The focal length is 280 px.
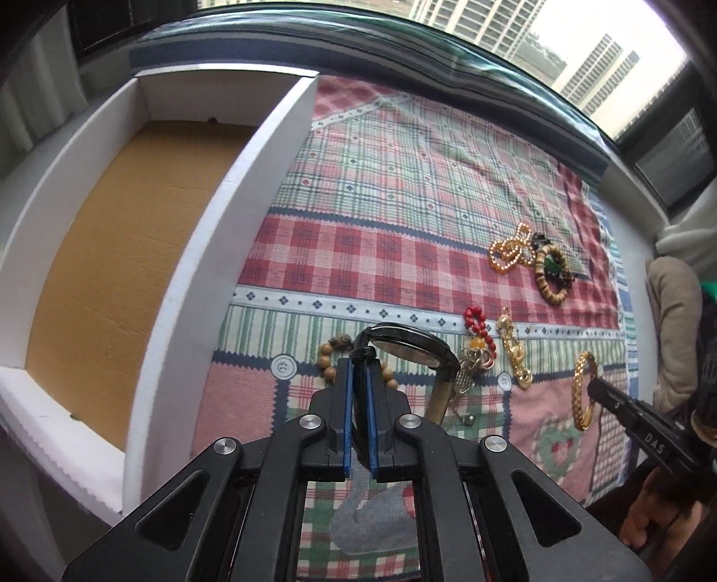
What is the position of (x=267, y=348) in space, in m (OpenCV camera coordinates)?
(-0.081, 0.048, 0.241)

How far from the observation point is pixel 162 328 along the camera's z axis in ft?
0.453

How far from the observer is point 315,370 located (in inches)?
9.59

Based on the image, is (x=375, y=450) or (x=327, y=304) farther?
(x=327, y=304)

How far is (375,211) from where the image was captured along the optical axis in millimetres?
313

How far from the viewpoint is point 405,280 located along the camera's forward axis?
29.1 cm

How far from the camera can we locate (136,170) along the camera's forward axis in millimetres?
266

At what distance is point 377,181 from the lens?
331 mm

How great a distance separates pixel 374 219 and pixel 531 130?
0.495 metres

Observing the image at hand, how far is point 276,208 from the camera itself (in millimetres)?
290

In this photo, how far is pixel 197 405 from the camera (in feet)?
0.672

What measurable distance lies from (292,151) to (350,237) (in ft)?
0.431

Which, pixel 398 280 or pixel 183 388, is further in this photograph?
pixel 398 280

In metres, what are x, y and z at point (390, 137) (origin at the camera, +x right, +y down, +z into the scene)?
(0.052, -0.241, 0.368)

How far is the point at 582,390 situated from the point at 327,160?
1.647ft

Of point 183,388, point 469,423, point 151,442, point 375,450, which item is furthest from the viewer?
point 469,423

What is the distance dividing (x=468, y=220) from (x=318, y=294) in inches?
8.93
